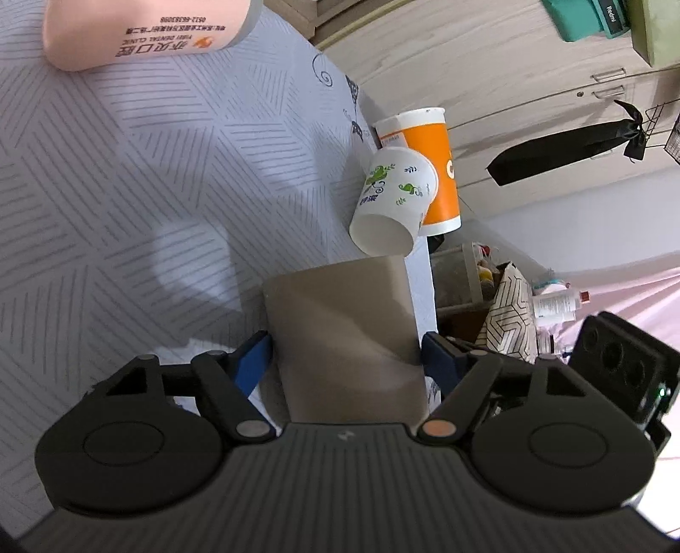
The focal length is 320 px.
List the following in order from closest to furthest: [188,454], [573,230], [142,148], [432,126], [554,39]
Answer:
[188,454] → [142,148] → [432,126] → [554,39] → [573,230]

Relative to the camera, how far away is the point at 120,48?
8.7 cm

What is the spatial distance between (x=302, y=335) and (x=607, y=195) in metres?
1.494

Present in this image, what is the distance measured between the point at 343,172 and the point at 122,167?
7.33 inches

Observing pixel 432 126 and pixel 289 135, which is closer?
pixel 289 135

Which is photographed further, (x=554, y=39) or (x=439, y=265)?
(x=439, y=265)

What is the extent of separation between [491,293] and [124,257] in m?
1.016

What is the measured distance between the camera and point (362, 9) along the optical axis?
1.423 feet

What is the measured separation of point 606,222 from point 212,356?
1488mm

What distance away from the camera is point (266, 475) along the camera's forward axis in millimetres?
46

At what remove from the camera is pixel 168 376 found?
8.3 centimetres

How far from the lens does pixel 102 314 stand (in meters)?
0.099

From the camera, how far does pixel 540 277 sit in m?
1.033

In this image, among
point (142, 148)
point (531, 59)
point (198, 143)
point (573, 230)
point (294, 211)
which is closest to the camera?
point (142, 148)

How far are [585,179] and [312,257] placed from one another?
130.2 cm

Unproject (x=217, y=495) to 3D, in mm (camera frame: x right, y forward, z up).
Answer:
(-21, 39, -39)

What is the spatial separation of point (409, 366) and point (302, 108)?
0.210 meters

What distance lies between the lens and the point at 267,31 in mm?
216

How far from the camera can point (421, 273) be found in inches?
14.56

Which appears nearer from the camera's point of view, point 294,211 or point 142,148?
point 142,148

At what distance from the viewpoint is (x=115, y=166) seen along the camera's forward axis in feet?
0.369

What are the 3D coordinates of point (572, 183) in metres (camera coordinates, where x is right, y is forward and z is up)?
(0.940, 1.029, 0.323)

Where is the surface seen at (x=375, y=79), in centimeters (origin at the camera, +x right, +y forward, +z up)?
(6.5, 57.6, 37.5)
